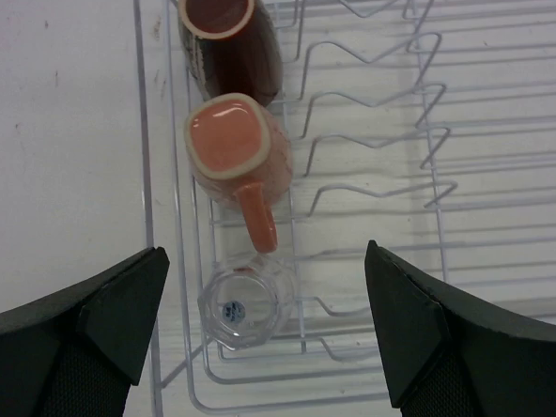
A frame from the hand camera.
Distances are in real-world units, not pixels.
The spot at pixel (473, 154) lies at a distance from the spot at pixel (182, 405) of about 31.0 cm.
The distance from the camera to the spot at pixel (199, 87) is 25.1 cm.
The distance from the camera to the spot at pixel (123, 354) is 11.2 cm.
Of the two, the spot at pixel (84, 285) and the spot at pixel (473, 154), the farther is the spot at pixel (473, 154).
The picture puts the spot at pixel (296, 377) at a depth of 28.6 cm.
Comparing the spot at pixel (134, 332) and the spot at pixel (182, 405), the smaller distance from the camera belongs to the spot at pixel (134, 332).
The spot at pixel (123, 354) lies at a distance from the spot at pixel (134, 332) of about 1.0 cm.
